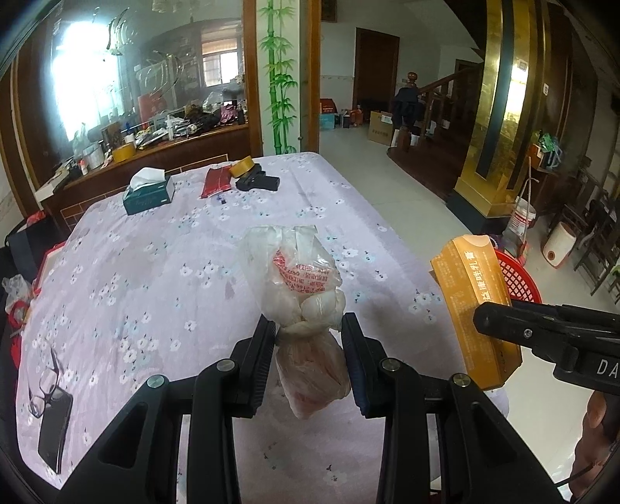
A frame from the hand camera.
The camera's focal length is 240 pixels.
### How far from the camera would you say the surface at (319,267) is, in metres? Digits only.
0.112

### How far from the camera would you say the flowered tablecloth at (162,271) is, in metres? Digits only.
0.384

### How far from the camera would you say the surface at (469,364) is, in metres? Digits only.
0.116

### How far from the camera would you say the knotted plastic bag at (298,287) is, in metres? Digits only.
0.106

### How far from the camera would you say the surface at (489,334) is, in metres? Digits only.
0.101

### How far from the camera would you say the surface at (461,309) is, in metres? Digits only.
0.128

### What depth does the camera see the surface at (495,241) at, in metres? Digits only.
1.565

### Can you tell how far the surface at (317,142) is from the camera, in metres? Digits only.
0.977

